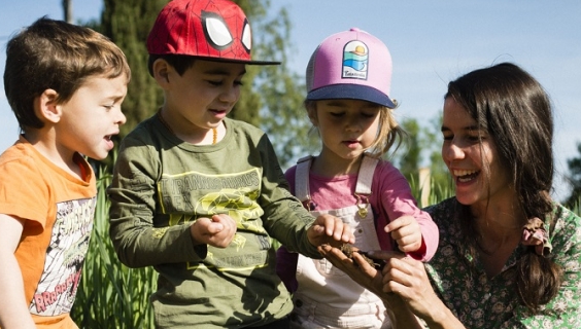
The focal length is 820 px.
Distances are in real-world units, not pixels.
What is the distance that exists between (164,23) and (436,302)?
44.7 inches

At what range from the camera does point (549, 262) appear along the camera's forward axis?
2.48 meters

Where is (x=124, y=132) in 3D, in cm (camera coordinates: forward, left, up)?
(1335, 272, 53)

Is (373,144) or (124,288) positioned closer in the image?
(373,144)

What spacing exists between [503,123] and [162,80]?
3.36 feet

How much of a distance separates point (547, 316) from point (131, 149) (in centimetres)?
135

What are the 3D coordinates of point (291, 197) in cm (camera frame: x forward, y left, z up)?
(246, 0, -10)

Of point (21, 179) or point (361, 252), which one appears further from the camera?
point (361, 252)

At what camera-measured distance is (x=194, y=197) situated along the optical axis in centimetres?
224

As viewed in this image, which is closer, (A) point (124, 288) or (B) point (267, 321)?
(B) point (267, 321)

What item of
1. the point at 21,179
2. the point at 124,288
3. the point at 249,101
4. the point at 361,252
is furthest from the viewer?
the point at 249,101

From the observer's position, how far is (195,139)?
234 cm

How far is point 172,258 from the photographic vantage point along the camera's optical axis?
2.17m

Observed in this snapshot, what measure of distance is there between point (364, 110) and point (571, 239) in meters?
0.75

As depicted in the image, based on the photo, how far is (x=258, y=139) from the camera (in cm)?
245

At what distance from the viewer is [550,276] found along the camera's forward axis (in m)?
2.46

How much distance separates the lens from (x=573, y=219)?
8.30 ft

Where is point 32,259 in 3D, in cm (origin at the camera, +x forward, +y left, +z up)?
(205, 65, -24)

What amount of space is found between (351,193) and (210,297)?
2.00 ft

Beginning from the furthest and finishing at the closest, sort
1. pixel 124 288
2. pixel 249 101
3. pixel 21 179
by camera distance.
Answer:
pixel 249 101, pixel 124 288, pixel 21 179

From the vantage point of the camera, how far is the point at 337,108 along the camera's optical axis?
2.58 m

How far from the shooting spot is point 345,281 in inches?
103

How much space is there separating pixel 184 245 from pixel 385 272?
1.91 ft
